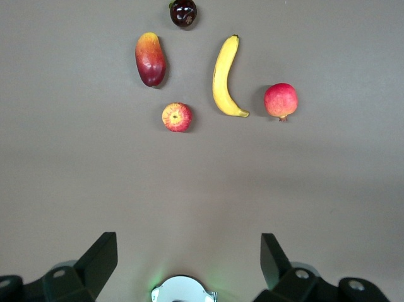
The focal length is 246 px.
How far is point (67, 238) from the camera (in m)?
0.733
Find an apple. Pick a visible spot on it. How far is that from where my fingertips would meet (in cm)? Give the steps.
Where the fingertips would meet: pixel (188, 245), depth ≈ 16.4 cm
Apple: pixel (176, 116), depth ≈ 57.1 cm
Forward = object depth − fingertip depth = 57.1 − 16.4 = 40.7 cm
Right of the fingertips ≈ -5.4 cm
Down from the fingertips ≈ -14.9 cm
Total distance = √(forward² + right² + down²) = √(40.7² + (-5.4)² + (-14.9)²) = 43.7 cm
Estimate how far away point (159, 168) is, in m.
0.667
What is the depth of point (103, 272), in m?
0.131
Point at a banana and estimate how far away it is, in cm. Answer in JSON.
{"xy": [226, 78], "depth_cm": 57.6}
